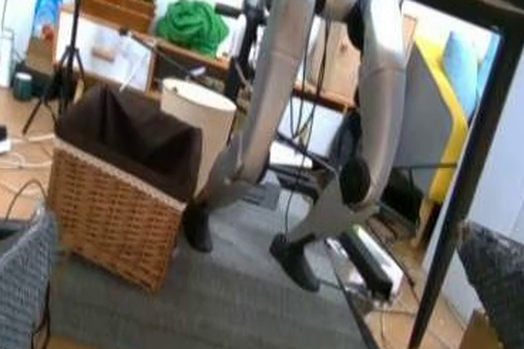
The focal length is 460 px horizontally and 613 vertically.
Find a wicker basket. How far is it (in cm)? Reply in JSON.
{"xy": [120, 222], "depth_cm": 103.1}
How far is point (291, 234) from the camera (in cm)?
136.6
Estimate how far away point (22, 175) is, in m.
1.631
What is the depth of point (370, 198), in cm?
113.9
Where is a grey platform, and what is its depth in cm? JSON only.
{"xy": [228, 319], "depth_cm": 107.3}
